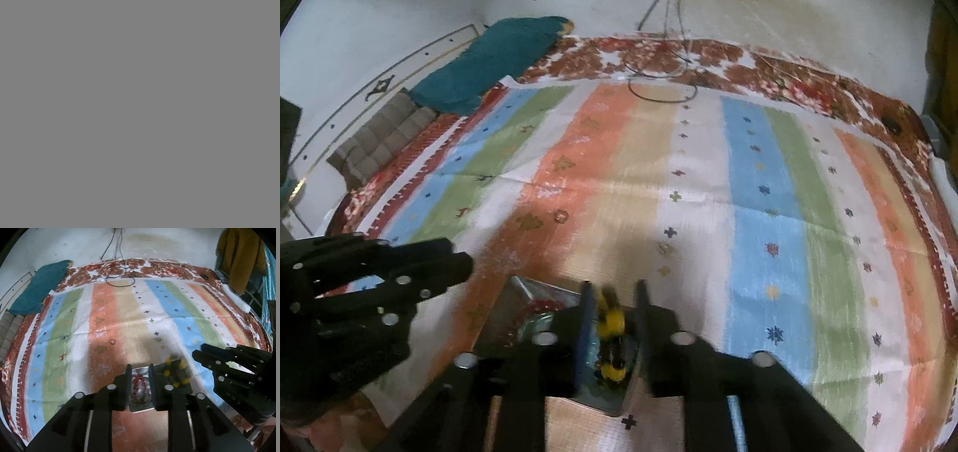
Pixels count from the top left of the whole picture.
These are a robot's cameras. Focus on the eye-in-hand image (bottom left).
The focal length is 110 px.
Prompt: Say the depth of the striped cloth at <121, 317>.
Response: 0.390 m

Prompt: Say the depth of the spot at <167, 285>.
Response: 0.599 m

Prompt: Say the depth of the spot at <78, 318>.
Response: 0.374 m

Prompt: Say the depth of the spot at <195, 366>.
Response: 0.291 m

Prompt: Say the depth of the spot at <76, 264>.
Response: 0.643 m

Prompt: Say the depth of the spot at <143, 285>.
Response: 0.556 m

